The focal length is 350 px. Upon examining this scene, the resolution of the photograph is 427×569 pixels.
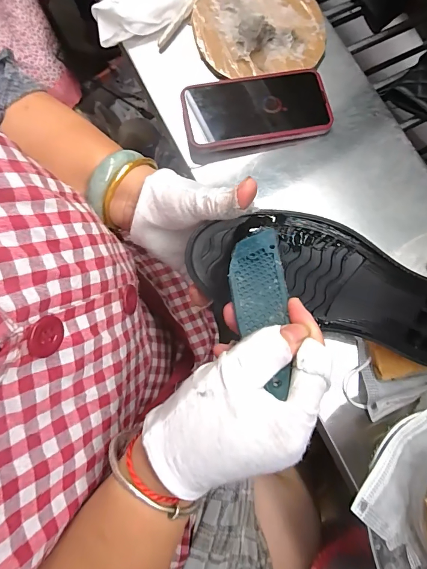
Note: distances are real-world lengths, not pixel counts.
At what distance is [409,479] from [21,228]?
1.094 feet

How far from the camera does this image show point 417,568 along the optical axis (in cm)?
27.6

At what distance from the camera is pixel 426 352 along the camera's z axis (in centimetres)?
29.3

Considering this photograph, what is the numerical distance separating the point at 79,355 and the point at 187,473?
0.325ft

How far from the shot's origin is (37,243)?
207 millimetres

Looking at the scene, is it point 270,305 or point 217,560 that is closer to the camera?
point 270,305

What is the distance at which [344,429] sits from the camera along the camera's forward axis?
42.7cm

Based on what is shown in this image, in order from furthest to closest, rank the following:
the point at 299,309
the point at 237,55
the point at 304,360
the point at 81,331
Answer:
the point at 237,55, the point at 81,331, the point at 299,309, the point at 304,360

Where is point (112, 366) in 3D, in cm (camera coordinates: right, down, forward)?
(-7.0, 5.6, 26.1)

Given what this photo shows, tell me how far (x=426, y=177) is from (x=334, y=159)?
0.335 feet

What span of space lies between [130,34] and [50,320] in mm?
372

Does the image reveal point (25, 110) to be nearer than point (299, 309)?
No

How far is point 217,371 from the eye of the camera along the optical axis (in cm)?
18.3

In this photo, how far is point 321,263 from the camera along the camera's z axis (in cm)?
26.9

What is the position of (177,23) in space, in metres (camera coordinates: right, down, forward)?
(-0.043, -0.313, 0.399)

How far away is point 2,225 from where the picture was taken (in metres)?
0.19

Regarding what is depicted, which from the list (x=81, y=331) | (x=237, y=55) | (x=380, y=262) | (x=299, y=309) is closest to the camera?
(x=299, y=309)

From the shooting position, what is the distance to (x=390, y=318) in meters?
0.28

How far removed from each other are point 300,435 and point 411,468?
0.18m

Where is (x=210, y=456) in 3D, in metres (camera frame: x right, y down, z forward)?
(-0.001, 0.081, 0.176)

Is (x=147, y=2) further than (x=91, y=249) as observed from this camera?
Yes

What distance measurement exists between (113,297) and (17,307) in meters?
0.08

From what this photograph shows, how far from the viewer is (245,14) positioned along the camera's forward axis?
1.283 feet
